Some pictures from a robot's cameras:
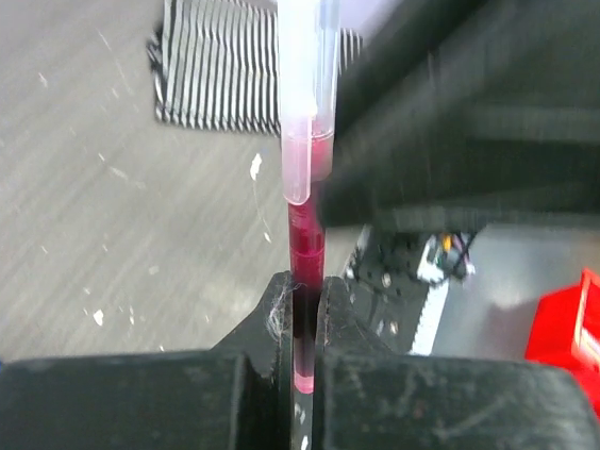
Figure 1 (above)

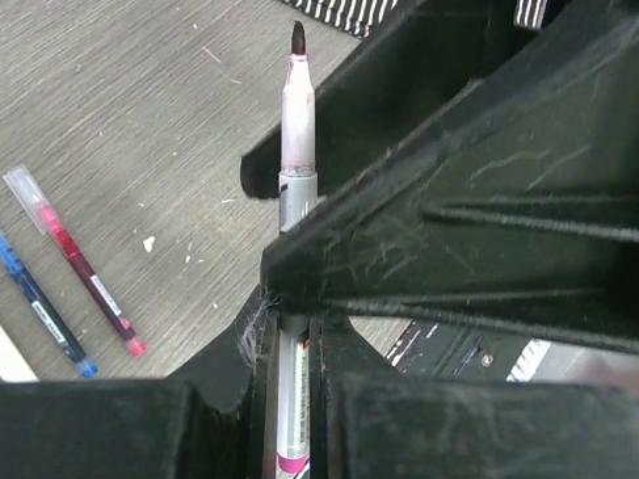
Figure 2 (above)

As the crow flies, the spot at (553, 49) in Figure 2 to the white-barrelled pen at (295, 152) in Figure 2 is 4.9 cm.
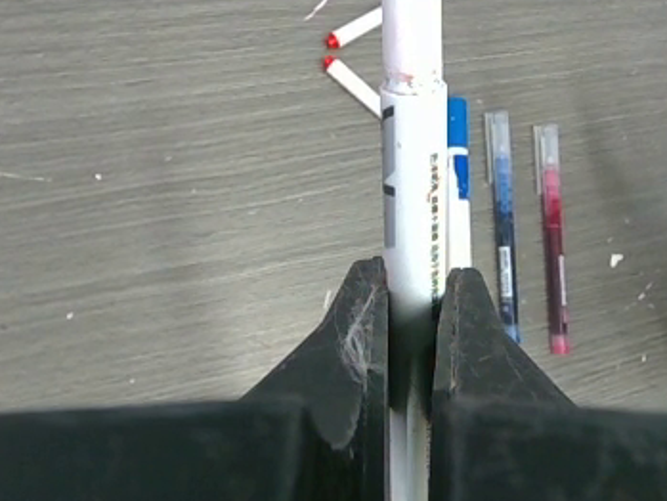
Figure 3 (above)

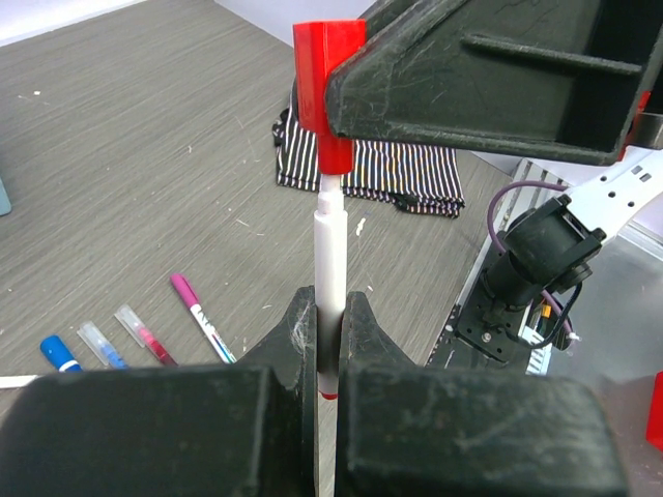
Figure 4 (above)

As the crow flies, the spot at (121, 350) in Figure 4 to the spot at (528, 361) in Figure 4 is 43.6 cm.
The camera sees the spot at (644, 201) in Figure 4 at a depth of 37.4 cm.
